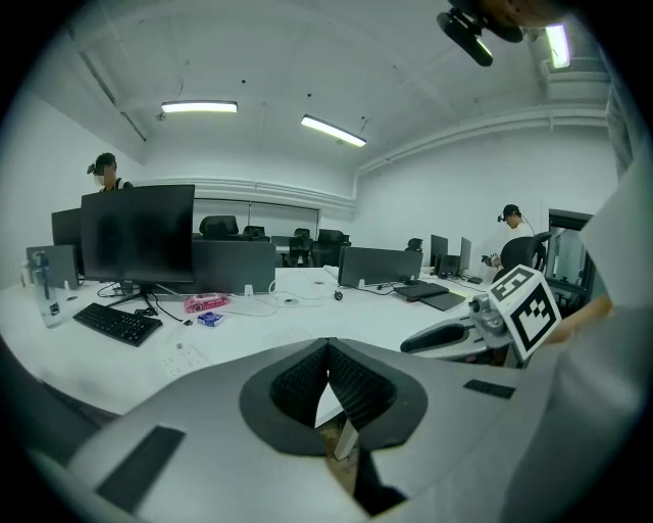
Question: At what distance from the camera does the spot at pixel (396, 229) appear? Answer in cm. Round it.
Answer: 294 cm

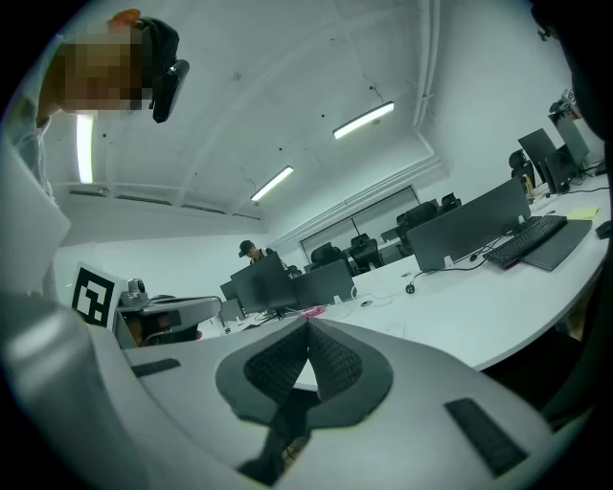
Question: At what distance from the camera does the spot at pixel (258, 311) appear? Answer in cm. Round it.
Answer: 106 cm

